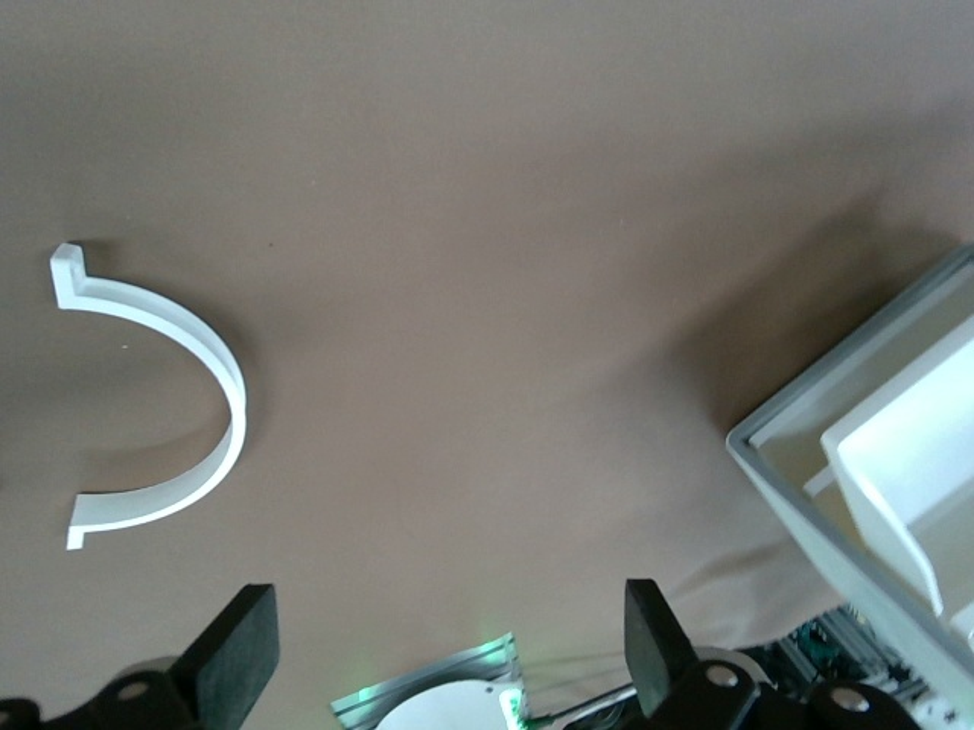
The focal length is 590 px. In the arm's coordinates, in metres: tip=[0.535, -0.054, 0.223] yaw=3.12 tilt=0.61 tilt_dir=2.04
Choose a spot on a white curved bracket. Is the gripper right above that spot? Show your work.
White curved bracket: at (235, 399)
Going straight down, the gripper lands at: (348, 264)
Error right in the picture: about -0.080 m
Error up in the picture: about -0.067 m
Picture right, in the arm's axes = (cos(yaw), sin(yaw)) = (cos(3.12), sin(3.12)) = (-1.000, 0.022)
Picture up, in the arm's axes = (-sin(yaw), cos(yaw)) = (-0.022, -1.000)
Move = error right * picture right + error up * picture up = -0.080 * (-1.000, 0.022) + (-0.067) * (-0.022, -1.000) = (0.081, 0.065) m
New position = tip + move = (0.535, -0.054) + (0.081, 0.065) = (0.616, 0.011) m
Length of the move = sqrt(0.081^2 + 0.065^2) = 0.104 m
Lined up (within 0.02 m)? 0.104 >= 0.02, so no
